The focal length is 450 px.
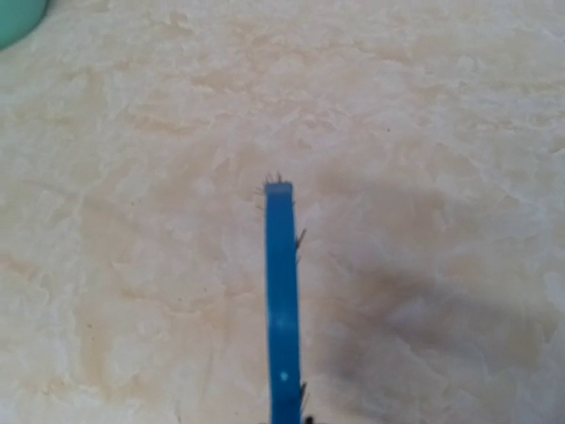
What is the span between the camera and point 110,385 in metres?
0.24

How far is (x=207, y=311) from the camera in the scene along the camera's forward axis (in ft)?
0.83

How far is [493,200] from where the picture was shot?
26.2cm

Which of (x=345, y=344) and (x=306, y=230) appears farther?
(x=306, y=230)

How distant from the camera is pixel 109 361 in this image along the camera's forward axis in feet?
0.81

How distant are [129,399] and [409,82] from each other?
0.28m

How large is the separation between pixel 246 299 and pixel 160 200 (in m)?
0.10

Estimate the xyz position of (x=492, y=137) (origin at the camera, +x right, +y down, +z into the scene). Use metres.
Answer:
(0.145, -0.051, 0.286)

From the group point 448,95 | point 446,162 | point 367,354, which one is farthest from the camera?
point 448,95

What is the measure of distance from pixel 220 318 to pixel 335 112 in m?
0.16

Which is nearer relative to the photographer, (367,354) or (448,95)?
(367,354)

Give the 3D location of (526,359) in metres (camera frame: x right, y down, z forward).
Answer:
(0.131, 0.077, 0.213)

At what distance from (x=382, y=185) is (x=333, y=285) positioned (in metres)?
0.07

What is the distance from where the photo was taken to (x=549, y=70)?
1.014ft

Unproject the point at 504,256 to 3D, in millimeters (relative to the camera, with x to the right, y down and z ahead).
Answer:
(131, 26, 244)

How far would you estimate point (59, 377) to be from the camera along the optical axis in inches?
9.67

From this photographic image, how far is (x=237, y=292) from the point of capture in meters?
0.26

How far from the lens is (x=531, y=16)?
0.34 metres

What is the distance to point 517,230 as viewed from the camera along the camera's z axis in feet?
0.82

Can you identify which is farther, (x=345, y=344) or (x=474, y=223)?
(x=474, y=223)

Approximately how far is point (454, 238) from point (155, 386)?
0.624 ft

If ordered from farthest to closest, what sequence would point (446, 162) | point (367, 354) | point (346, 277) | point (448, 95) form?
1. point (448, 95)
2. point (446, 162)
3. point (346, 277)
4. point (367, 354)

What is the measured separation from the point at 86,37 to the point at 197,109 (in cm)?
18.0
